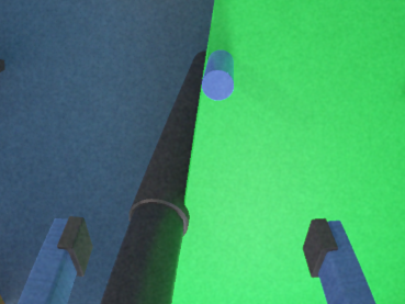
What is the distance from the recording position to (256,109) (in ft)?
1.254

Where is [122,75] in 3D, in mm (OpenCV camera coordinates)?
(-328, -311, 1267)

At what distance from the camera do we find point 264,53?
0.346m

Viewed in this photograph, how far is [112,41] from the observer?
119.5 centimetres

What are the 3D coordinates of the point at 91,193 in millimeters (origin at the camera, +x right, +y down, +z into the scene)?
(-575, 222, 1614)

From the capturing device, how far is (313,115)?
0.380m

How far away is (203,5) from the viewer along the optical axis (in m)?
1.101

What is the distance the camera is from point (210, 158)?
1.390 feet

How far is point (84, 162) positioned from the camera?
151.2 centimetres

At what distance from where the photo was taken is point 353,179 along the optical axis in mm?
423
